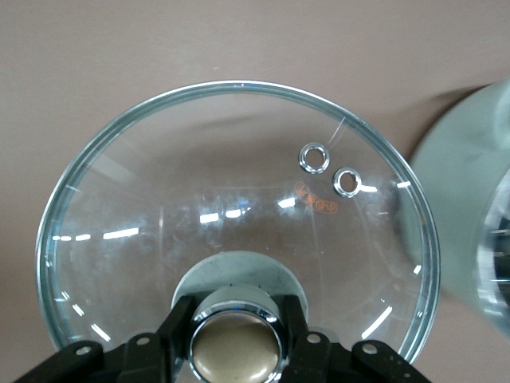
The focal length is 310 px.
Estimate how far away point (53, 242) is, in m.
0.18
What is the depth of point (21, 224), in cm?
33.5
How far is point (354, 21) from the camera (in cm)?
30.3
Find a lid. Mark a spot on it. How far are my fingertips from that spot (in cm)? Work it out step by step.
Where the fingertips would meet: pixel (238, 311), depth ≈ 16.4 cm
Lid: pixel (213, 167), depth ≈ 27.2 cm
Ahead = object depth − fingertip depth = 27.2 − 16.4 = 10.8 cm
Right of the fingertips ≈ -2.9 cm
Down from the fingertips ≈ -8.6 cm
Distance = √(ahead² + right² + down²) = √(10.8² + (-2.9)² + (-8.6)²) = 14.1 cm
